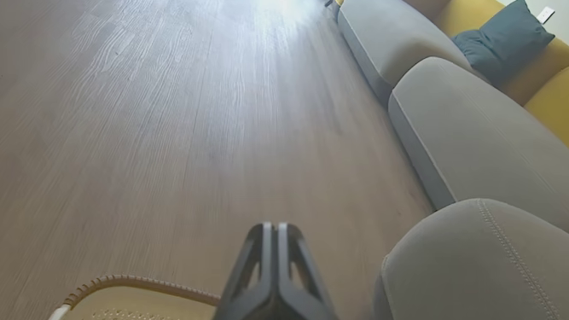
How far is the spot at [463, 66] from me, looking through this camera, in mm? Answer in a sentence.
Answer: Relative to the camera, the spot at [463, 66] sits at a depth of 1746 millimeters.
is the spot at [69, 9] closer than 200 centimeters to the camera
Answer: Yes.
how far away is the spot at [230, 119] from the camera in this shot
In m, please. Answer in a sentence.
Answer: The z-distance from the camera to the spot at [230, 119] is 1.115 meters.
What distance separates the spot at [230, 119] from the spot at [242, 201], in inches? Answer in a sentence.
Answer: The segment joining the spot at [230, 119] and the spot at [242, 201] has a length of 12.0 inches.
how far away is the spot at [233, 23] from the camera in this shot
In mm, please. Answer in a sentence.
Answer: From where the picture was taken, the spot at [233, 23] is about 1698 millimeters away.
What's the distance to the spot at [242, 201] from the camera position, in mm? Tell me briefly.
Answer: The depth of the spot at [242, 201] is 887 millimeters.
